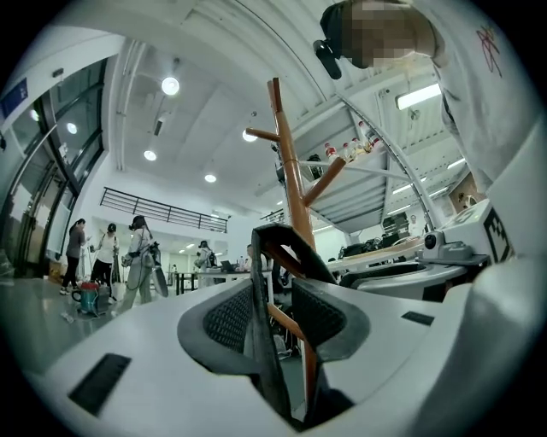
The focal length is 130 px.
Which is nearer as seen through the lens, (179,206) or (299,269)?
(299,269)

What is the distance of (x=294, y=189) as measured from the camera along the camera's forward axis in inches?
8.26

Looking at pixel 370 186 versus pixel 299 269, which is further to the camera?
pixel 370 186

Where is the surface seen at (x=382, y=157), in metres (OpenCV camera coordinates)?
(0.517, -0.284, 0.471)

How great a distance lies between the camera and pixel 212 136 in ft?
11.910

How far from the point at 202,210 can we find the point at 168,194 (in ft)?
5.358

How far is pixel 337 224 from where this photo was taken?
4.698 ft

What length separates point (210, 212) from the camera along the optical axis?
579.4cm

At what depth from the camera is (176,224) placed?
14.302ft

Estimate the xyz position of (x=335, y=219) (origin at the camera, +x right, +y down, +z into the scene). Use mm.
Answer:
(641, 26, 1256)

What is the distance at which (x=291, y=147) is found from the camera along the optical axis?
9.64 inches

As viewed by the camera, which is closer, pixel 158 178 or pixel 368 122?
pixel 368 122

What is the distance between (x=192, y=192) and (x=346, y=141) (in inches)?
242.73

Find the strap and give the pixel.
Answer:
(259, 329)

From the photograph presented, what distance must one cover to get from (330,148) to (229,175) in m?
5.569

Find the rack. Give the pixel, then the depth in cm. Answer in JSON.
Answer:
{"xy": [290, 171], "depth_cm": 22.6}

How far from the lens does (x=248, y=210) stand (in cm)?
704.7

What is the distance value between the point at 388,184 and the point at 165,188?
252.09 inches

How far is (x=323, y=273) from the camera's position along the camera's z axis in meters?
0.104
